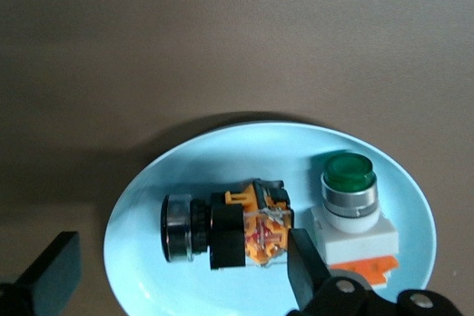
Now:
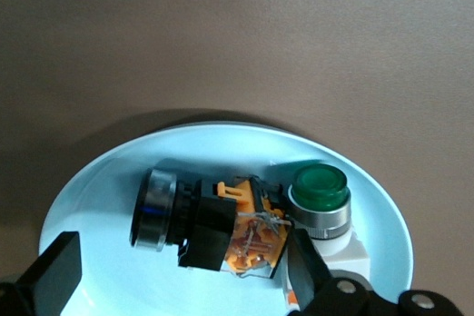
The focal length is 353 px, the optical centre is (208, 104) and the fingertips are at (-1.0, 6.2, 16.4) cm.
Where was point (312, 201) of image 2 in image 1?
[343, 184]
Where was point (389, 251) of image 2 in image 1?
[413, 228]
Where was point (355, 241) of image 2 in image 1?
[383, 219]
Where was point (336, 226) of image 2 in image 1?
[365, 205]
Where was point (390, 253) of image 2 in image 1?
[414, 230]
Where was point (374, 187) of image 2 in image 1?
[398, 170]
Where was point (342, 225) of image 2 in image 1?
[371, 204]
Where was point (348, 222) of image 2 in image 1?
[375, 201]
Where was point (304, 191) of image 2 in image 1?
[335, 176]
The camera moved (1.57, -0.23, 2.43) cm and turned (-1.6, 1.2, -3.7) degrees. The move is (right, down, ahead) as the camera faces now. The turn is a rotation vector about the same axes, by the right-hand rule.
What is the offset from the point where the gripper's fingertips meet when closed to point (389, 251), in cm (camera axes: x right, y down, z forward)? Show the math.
Same point in image 1: (413, 228)
Lens distortion: small
Corrected for the turn = (413, 228) rotated by (1.6, -1.2, 3.7) degrees = (393, 228)
Disparity in y = 228 - 251 = -23 px
Pixels from centre = 228 - 104 = 124 px
Depth = (focal length · move down - pixels from centre · move ahead) / disparity = (353 · (-0.23) - 124 · 2.43) / (-23) = (-81.19 - 301.32) / (-23) = -382.51 / (-23) = 16.6 cm
Right of the camera = (x - centre x) · depth / focal length = (389 - 208) · 16.6 / 353 = 8.5 cm
Down from the camera = (y - centre y) · depth / focal length = (251 - 104) · 16.6 / 353 = 6.9 cm
Offset = (right, down, depth) - fingertips = (8.5, 6.9, 16.6) - (-1.0, 6.2, 16.4) = (9.5, 0.7, 0.2) cm
Between the fingers? no
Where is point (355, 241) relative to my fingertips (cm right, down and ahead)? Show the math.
Same point in image 1: (383, 219)
Lens distortion: small
Corrected for the turn = (383, 219) rotated by (1.6, -1.2, 3.7) degrees = (365, 218)
Disparity in y = 218 - 241 = -23 px
Pixels from centre = 218 - 104 = 114 px
Depth = (focal length · move down - pixels from centre · move ahead) / disparity = (353 · (-0.23) - 114 · 2.43) / (-23) = (-81.19 - 277.02) / (-23) = -358.21 / (-23) = 15.6 cm
Right of the camera = (x - centre x) · depth / focal length = (355 - 208) · 15.6 / 353 = 6.5 cm
Down from the camera = (y - centre y) · depth / focal length = (241 - 104) · 15.6 / 353 = 6.1 cm
Offset = (right, down, depth) - fingertips = (6.5, 6.1, 15.6) - (-1.0, 6.2, 16.4) = (7.5, -0.1, -0.8) cm
Between the fingers? no
